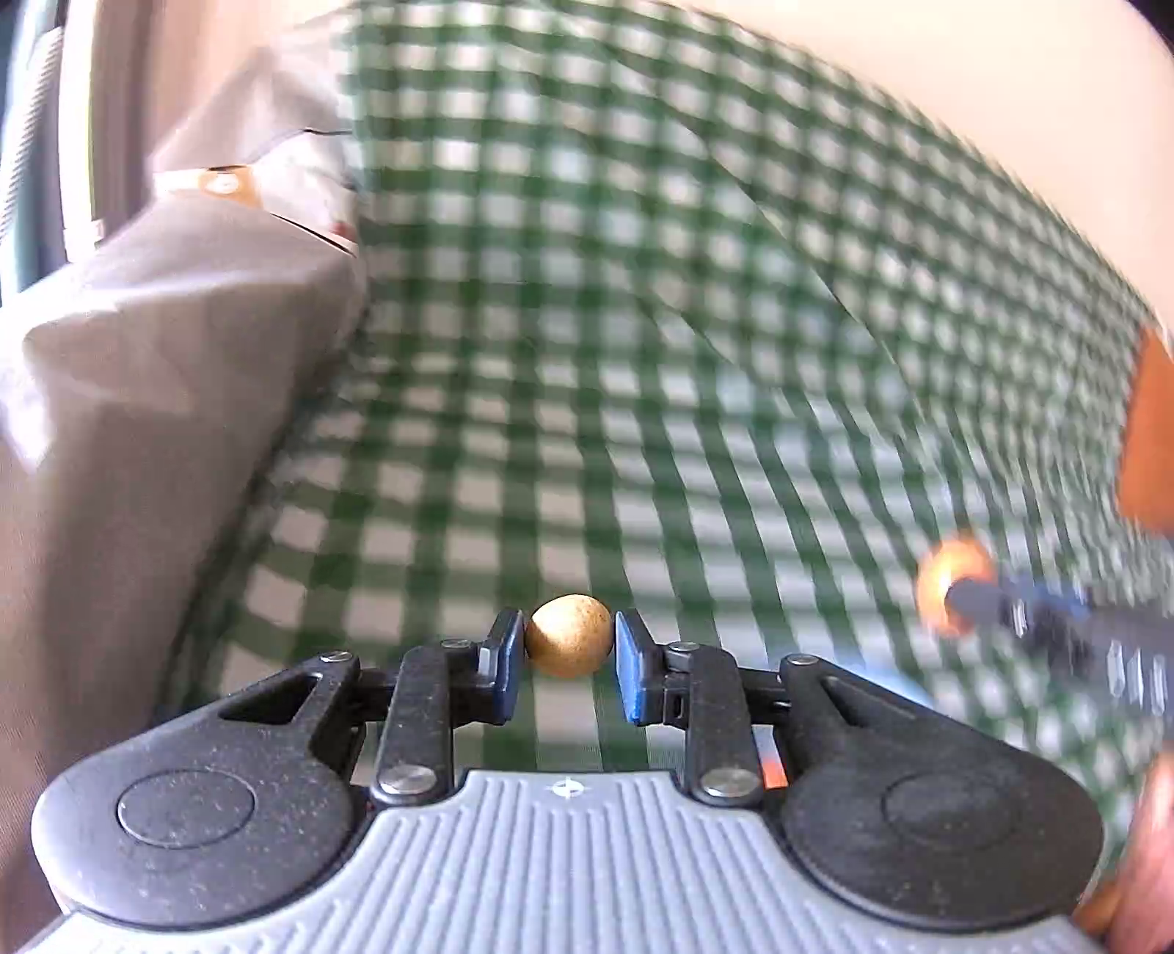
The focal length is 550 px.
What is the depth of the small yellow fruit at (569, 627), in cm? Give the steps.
True size ≈ 2.2 cm
Endpoints: (569, 595), (569, 677)
Size in pixels = 677 - 595 = 82 px
Depth = focal length × true size / size in pixels = 550 × 2.2 / 82 = 14.8 cm
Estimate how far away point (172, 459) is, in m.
0.204
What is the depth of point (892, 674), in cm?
34.3
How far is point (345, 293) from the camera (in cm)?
38.0
